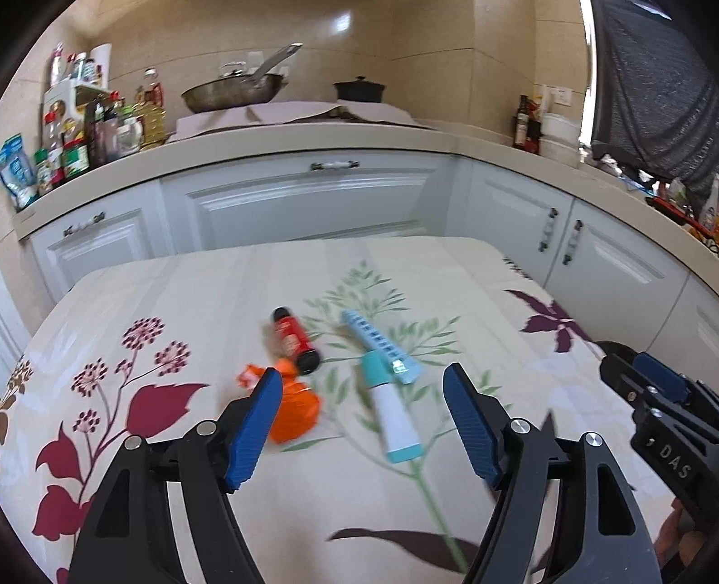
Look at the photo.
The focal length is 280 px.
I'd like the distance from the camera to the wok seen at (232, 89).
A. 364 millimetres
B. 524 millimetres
B
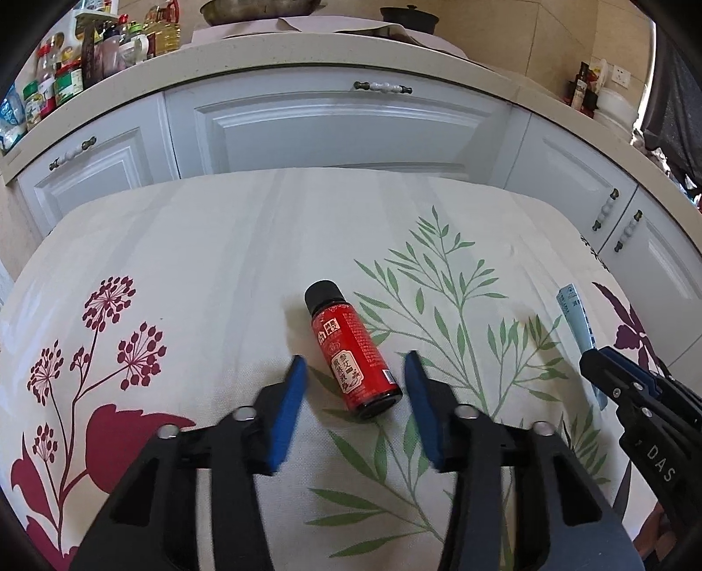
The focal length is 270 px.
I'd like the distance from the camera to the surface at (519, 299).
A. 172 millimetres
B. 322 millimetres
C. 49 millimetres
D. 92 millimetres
A
